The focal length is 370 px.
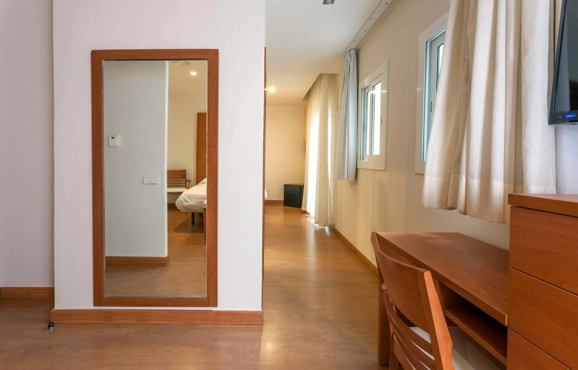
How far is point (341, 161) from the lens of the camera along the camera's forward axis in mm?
4648

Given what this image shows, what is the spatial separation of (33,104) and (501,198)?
302 cm

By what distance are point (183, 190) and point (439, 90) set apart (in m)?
1.62

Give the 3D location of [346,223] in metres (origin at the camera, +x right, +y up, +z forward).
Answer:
(0.76, -0.51, 4.94)

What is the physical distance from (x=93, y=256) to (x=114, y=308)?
1.17 ft

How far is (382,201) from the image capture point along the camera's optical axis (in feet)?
11.2

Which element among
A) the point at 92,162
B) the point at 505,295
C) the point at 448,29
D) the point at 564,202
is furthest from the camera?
the point at 92,162

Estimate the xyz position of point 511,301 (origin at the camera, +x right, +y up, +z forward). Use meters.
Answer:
(0.56, -0.30, 0.94)

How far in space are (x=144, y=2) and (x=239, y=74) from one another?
0.74 metres

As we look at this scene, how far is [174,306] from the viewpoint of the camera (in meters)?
2.40

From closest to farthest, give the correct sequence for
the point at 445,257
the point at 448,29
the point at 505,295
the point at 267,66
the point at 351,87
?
the point at 505,295, the point at 445,257, the point at 448,29, the point at 351,87, the point at 267,66

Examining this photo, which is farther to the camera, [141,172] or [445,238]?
[141,172]

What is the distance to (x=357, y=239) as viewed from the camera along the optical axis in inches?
168

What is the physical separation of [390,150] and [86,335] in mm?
2631

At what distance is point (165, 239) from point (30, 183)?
116 centimetres

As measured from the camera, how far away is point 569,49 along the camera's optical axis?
1.17 m

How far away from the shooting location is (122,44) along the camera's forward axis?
2.33 m

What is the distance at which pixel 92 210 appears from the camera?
2363 mm

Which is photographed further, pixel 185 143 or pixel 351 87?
pixel 351 87

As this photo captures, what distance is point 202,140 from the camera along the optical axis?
2.35 meters

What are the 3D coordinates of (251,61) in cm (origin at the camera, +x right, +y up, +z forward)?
(-23, 77, 233)

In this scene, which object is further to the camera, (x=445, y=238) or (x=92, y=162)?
(x=92, y=162)

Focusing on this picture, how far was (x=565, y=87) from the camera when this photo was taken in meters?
1.19
